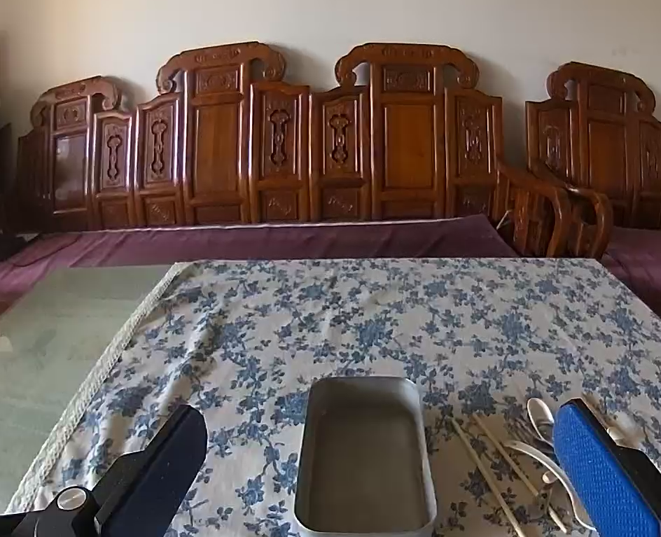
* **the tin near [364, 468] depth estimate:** 0.4 m
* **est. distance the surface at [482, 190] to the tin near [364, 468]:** 1.3 m
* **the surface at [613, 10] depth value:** 1.3 m
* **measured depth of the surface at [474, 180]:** 1.5 m
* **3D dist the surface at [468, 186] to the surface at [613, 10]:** 1.0 m
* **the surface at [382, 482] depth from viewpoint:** 0.4 m
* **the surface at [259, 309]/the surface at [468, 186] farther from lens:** the surface at [468, 186]
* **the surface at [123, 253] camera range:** 1.4 m
